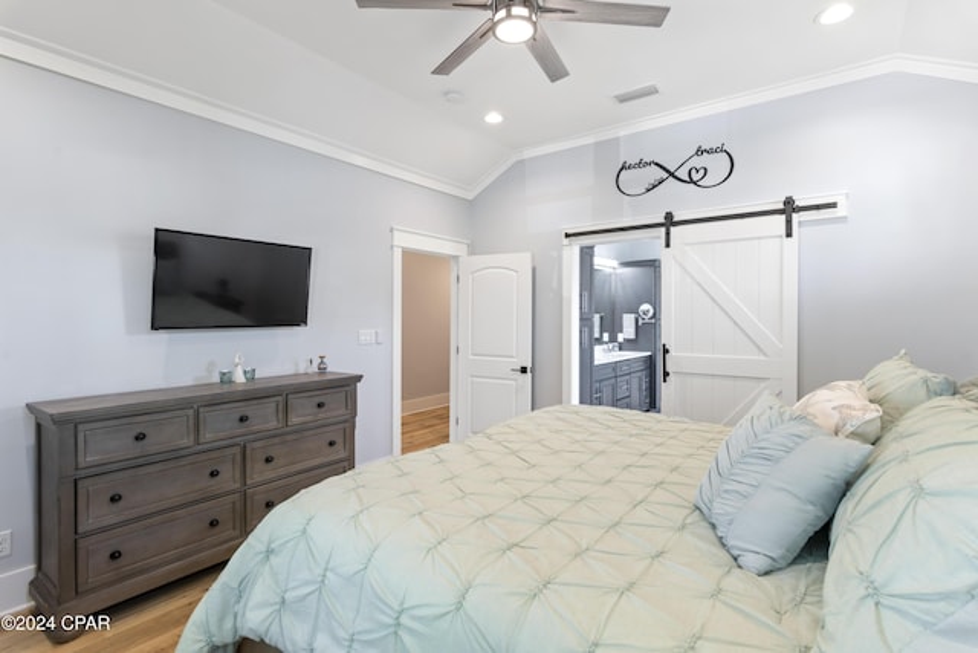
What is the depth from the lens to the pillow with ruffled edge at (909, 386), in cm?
156.2
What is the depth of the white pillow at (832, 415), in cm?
140.8
